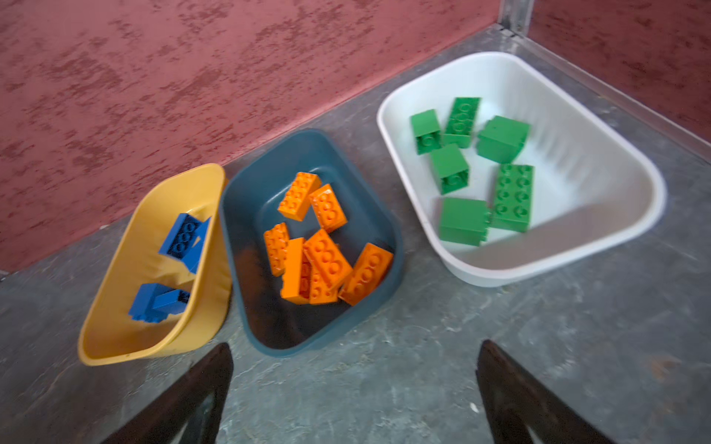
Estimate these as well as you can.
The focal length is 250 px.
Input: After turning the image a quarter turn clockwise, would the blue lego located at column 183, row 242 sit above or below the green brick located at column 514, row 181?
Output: above
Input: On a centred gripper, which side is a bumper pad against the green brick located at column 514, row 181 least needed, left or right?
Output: left
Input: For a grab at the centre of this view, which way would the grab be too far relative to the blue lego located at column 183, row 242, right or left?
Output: right
